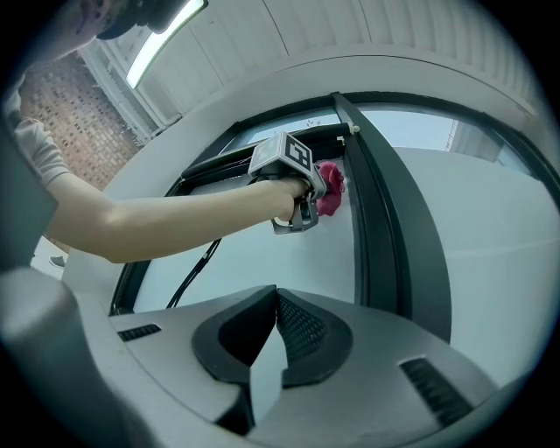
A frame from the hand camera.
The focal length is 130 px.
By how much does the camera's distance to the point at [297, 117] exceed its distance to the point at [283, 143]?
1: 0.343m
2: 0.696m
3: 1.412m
2
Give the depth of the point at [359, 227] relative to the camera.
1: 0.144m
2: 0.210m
2
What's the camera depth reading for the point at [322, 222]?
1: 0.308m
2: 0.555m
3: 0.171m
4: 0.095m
1
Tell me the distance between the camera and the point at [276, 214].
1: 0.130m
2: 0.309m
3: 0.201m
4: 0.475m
3
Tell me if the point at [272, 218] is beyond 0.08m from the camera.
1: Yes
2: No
1
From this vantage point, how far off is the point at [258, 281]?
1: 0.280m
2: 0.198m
1
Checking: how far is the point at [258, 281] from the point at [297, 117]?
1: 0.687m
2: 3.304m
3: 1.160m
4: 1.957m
3
